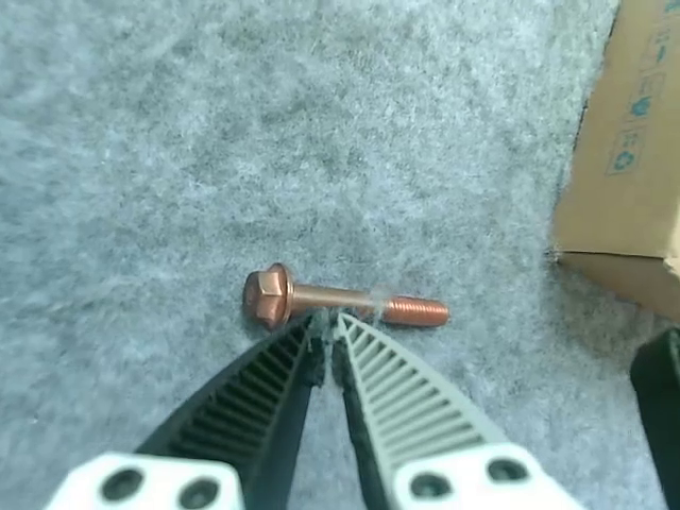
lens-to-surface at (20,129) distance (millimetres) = 120
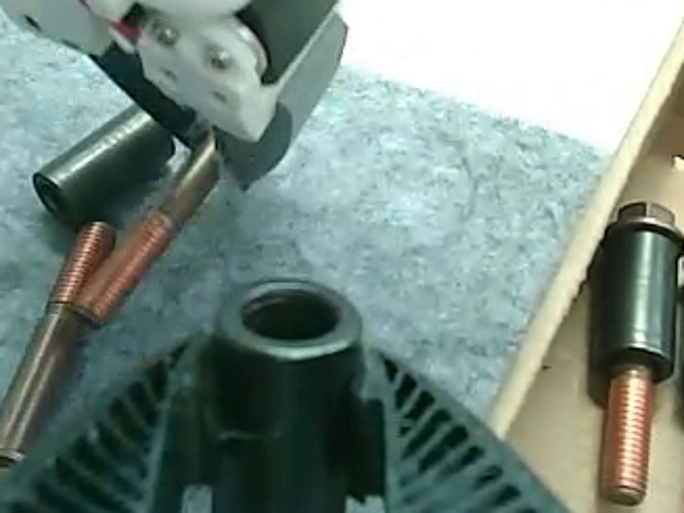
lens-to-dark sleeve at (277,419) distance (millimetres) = 114
